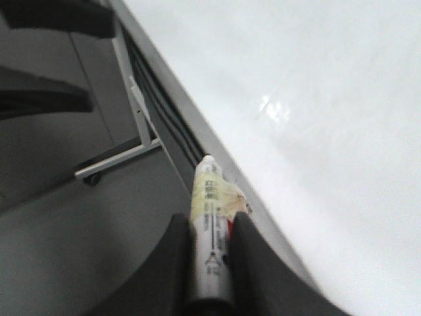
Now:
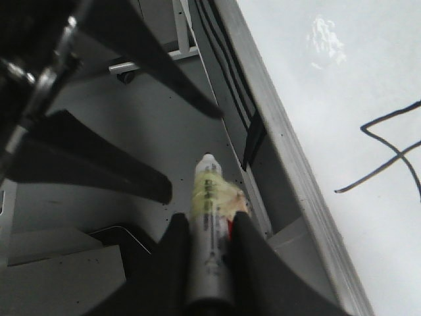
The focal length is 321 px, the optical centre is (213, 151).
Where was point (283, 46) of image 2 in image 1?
[220, 110]
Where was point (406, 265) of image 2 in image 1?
[359, 260]
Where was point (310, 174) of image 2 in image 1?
[264, 204]
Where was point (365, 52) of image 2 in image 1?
[279, 100]
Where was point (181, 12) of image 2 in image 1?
[139, 110]
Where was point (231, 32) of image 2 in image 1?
[177, 108]
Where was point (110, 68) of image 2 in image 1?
[76, 174]
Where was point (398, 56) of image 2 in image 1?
[303, 97]
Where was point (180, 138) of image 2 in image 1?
[154, 228]
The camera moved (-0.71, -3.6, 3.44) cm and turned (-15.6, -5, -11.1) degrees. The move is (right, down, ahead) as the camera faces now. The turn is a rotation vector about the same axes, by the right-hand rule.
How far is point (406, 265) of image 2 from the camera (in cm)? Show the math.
Match in image 1: (359, 260)
Lens distortion: small
Without the rotation = (359, 260) rotated by (15.6, 5, 11.1) degrees = (368, 199)
Disparity in y = 199 - 265 = -66 px
Pixels from centre = 199 - 151 = 48 px
Depth = (focal length · move down - pixels from centre · move ahead) / disparity = (321 · (-3.6) - 48 · 3.44) / (-66) = (-1155.6 - 165.12) / (-66) = -1320.72 / (-66) = 20.0 cm
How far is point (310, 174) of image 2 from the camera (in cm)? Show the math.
Match in image 1: (264, 204)
Lens distortion: small
Without the rotation = (264, 204) rotated by (15.6, 5, 11.1) degrees = (290, 128)
Disparity in y = 128 - 174 = -46 px
Pixels from centre = 128 - 151 = -23 px
Depth = (focal length · move down - pixels from centre · move ahead) / disparity = (321 · (-3.6) - (-23) · 3.44) / (-46) = (-1155.6 - (-79.12)) / (-46) = -1076.48 / (-46) = 23.4 cm
